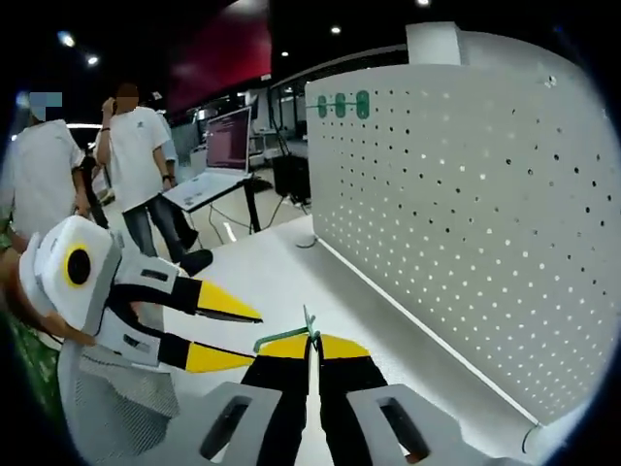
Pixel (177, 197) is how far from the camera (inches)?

~23.8 in

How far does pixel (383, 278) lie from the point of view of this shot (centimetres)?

~34.3 cm

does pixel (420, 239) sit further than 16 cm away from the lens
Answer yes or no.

Yes

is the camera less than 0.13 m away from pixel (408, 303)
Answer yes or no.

No

